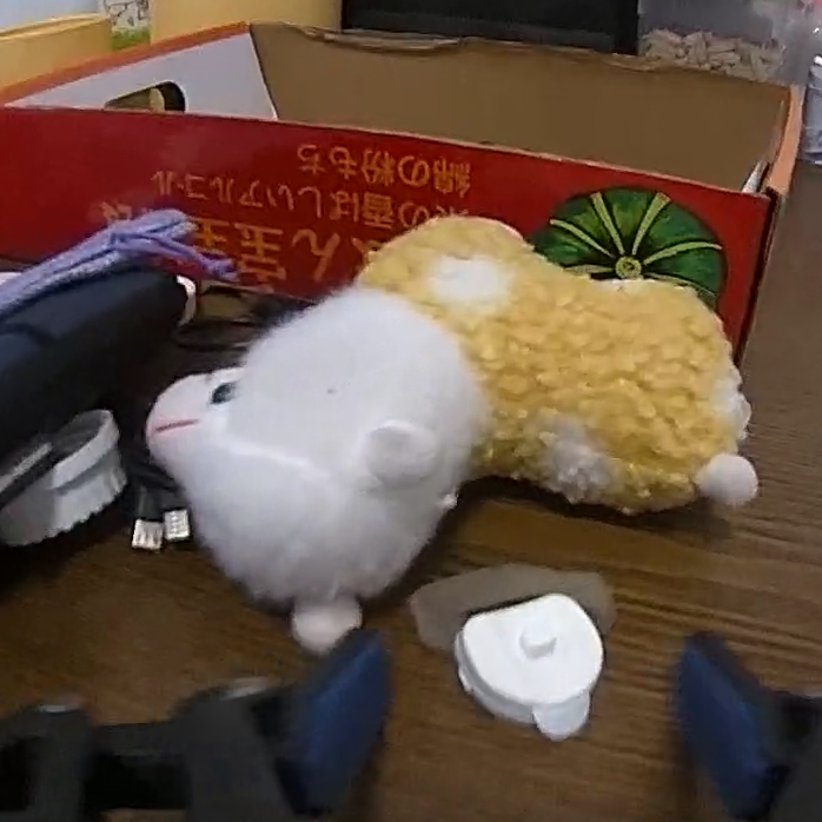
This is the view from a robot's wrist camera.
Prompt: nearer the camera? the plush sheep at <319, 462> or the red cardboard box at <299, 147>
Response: The plush sheep

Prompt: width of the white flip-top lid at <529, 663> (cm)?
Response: 2.8 cm

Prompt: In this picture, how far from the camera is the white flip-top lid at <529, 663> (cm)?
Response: 16.4 cm

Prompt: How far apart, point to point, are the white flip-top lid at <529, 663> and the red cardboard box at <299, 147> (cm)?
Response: 18.1 cm

